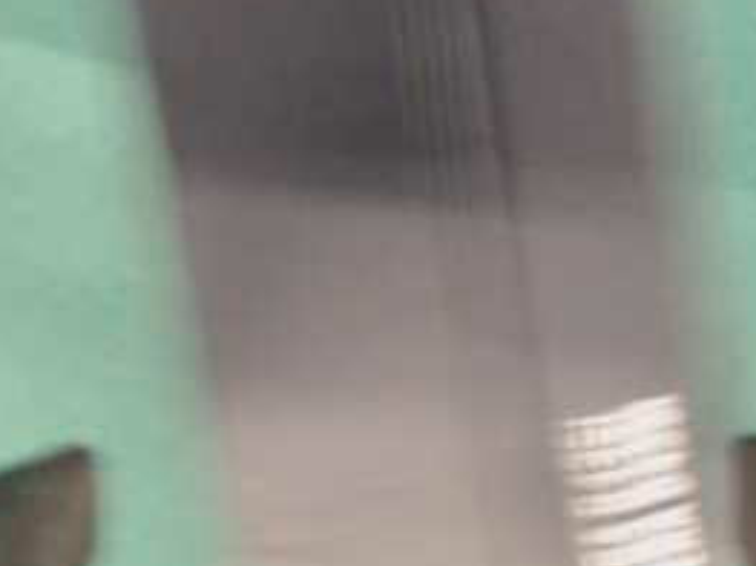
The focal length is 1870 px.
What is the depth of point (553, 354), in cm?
17.8
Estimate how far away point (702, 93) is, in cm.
25.8
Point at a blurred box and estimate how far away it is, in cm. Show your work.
Location: (426, 498)
Edges: (218, 461), (684, 389)
Size in the image = √((684 - 218)² + (461 - 389)²) = 472 px
Real size ≈ 4.6 cm
Depth = focal length × real size / size in the image = 1870 × 4.6 / 472 = 18.2 cm
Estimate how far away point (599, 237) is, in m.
0.175
